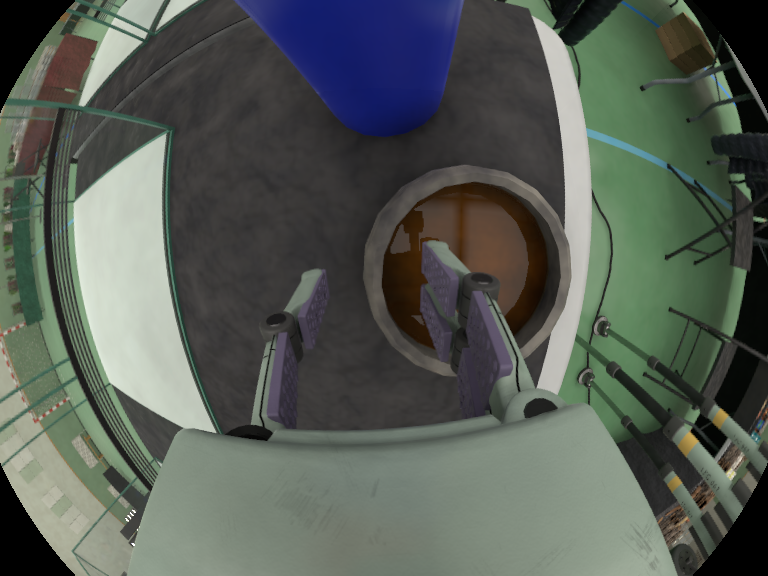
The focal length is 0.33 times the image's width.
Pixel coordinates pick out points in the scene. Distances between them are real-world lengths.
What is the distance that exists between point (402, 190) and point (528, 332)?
121 mm

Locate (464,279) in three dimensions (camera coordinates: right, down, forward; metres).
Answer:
(0.030, -0.003, 0.091)

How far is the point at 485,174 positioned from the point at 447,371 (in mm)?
115

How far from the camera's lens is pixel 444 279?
0.10 meters

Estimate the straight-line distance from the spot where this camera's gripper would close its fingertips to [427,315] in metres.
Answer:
0.03

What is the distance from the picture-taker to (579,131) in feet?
0.43

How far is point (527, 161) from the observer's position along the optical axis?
0.15m

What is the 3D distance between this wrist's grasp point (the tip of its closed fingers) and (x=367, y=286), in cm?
1.2

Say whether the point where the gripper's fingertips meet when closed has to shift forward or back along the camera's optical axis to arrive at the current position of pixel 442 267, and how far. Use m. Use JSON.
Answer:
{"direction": "back", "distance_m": 0.026}

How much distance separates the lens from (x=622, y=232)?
0.77 metres

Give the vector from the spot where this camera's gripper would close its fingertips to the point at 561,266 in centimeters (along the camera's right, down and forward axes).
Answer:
(11.0, -1.6, -0.5)

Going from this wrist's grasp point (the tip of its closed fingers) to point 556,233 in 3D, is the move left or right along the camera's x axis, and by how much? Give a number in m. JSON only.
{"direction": "right", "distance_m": 0.103}

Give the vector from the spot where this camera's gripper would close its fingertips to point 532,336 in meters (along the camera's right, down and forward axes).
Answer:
(0.098, 0.027, 0.009)

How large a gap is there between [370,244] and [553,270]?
119 mm

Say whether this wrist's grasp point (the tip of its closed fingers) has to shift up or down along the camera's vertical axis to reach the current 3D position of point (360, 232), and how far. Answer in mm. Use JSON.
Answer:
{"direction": "up", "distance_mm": 42}

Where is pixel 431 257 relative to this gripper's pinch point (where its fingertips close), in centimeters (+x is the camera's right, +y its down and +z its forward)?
(2.7, -1.8, -1.1)

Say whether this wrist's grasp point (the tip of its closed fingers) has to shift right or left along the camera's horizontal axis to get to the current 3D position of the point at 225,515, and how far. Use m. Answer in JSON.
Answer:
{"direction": "left", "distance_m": 0.018}

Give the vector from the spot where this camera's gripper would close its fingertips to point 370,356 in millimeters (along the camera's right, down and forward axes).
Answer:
(-6, 50, 65)

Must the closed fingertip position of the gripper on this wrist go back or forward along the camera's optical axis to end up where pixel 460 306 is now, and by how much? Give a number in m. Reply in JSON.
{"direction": "back", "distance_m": 0.035}

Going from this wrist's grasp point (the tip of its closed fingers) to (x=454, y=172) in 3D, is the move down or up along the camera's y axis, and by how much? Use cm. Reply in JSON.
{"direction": "up", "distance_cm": 6.4}
